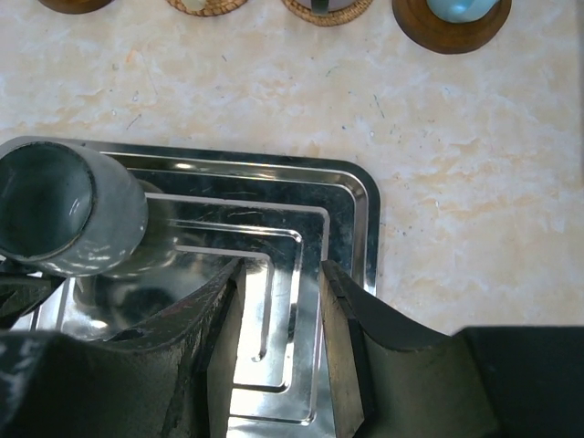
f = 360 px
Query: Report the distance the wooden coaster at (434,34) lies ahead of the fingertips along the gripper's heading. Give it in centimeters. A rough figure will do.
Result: Around 26 cm
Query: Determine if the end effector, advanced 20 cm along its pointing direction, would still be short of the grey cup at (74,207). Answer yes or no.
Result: No
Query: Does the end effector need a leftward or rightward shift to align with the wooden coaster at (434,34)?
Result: Right
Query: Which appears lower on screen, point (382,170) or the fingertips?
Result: The fingertips
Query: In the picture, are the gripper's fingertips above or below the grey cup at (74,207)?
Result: Below
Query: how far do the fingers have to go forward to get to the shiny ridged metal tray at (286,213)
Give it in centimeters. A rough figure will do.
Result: Around 12 cm
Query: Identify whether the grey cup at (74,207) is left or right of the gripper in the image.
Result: Left
